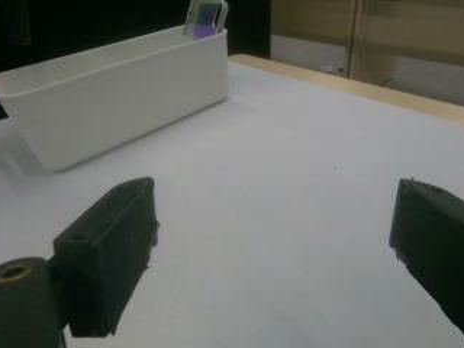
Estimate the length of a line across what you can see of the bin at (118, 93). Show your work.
Actual size: about 25.8 cm
Edge pixels: (15, 127), (226, 48)
Size in the image = sqrt((226 - 15)^2 + (127 - 48)^2) = 225 px
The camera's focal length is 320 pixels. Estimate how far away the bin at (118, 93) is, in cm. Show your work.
Distance from the camera = focal length * actual size / size in the image = 320 * 25.8 / 225 = 36.7 cm
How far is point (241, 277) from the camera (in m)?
0.226
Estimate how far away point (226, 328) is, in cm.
19.8
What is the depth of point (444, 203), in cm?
8.1
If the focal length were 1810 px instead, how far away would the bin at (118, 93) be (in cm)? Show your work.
Distance from the camera = focal length * actual size / size in the image = 1810 * 25.8 / 225 = 207.5 cm
